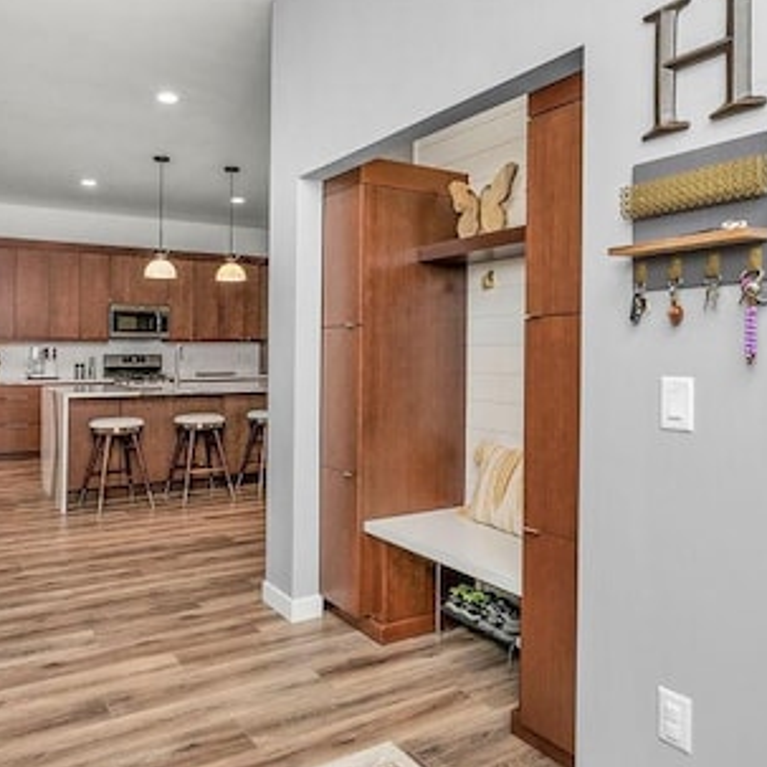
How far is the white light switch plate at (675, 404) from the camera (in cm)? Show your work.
Endpoints: (677, 376), (677, 432)
Actual size: about 13.7 cm
Apparent size = 432 - 376 = 56 px
Focal length: about 710 px
Depth = focal length * actual size / apparent size = 710 * 13.7 / 56 = 173.7 cm
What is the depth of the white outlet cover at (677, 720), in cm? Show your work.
Endpoints: (675, 690), (675, 749)
Actual size: about 14.2 cm
Apparent size = 749 - 690 = 59 px
Depth = focal length * actual size / apparent size = 710 * 14.2 / 59 = 170.9 cm
